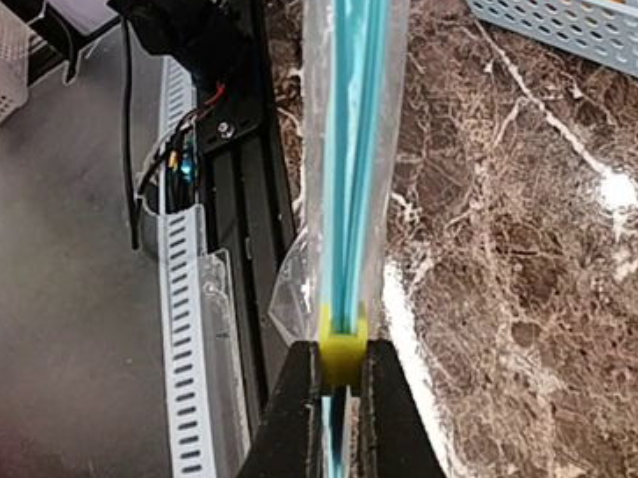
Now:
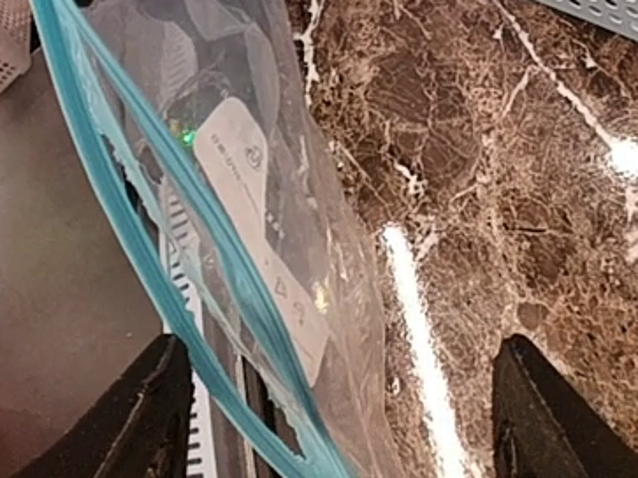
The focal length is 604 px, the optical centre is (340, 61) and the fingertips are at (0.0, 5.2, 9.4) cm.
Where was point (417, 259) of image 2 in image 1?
[413, 283]
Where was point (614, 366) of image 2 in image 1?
[606, 379]
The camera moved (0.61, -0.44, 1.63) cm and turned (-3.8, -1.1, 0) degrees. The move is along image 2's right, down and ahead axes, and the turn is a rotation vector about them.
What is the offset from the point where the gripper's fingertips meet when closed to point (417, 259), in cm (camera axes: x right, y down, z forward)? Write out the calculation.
Match in image 1: (413, 283)
Lens distortion: too large to triangulate
Depth by eye: about 34.3 cm
Right of the camera: about 4.6 cm
Down from the camera: about 11.7 cm
Offset = (right, down, depth) - fingertips = (4.6, 11.7, 34.3) - (0.0, 5.2, 9.4) = (4.6, 6.5, 24.9) cm
Would the fingertips close on that exact spot? no
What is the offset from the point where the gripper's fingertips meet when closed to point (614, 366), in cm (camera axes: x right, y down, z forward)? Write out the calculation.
Match in image 1: (606, 379)
Lens distortion: too large to triangulate
Depth by eye: about 25.4 cm
Right of the camera: about 13.7 cm
Down from the camera: about 15.3 cm
Offset = (right, down, depth) - fingertips = (13.7, 15.3, 25.4) - (0.0, 5.2, 9.4) = (13.7, 10.1, 16.0) cm
Would the fingertips close on that exact spot? no
